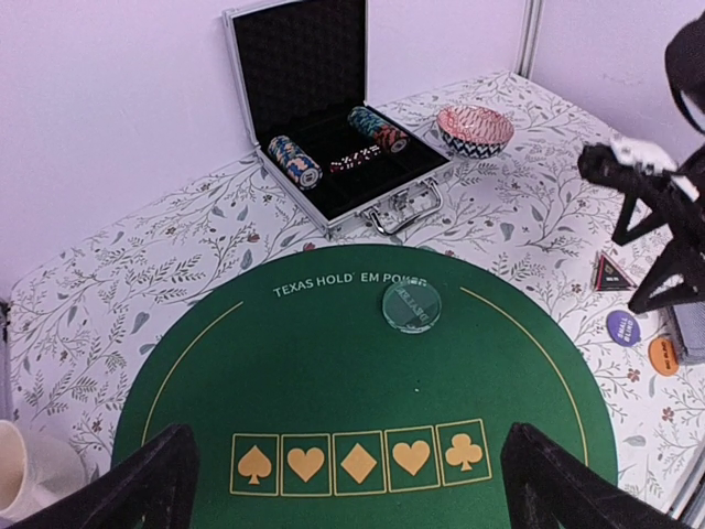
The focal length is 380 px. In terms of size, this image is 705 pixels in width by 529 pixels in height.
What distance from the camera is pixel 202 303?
396 mm

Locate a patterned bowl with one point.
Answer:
(474, 129)

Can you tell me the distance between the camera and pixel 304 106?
53.3cm

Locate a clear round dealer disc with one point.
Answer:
[411, 308]

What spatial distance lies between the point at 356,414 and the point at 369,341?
2.96 inches

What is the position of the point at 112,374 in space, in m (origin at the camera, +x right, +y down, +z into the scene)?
(-0.260, 0.126, 0.344)

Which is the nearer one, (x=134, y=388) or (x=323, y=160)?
(x=134, y=388)

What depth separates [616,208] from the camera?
464 mm

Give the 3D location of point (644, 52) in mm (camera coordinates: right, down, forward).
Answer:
(586, -411, 505)

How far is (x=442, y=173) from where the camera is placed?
0.489 m

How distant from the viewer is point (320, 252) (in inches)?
17.08

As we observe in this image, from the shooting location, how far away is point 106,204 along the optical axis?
0.471 meters

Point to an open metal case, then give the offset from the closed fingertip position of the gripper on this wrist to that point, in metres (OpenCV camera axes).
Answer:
(331,143), offset (-0.028, -0.226, 0.453)

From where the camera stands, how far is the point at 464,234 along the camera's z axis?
17.49 inches

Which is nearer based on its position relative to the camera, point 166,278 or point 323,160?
point 166,278

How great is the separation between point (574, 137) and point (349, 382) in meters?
0.592

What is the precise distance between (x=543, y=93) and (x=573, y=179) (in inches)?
12.47

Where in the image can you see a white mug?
[17,485]

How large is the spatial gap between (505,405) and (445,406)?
0.187 ft

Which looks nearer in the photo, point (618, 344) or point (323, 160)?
point (618, 344)

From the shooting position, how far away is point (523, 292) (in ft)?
1.258
